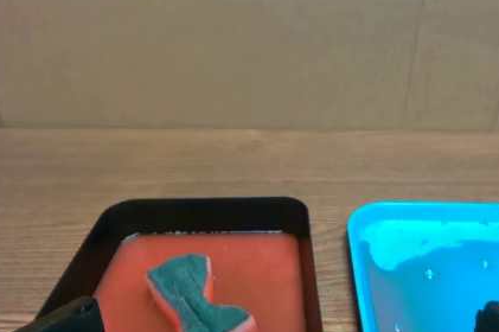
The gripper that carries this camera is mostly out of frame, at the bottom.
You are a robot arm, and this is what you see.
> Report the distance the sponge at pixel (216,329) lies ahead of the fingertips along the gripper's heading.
113 mm.
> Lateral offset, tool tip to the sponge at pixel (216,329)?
Left 48 mm.
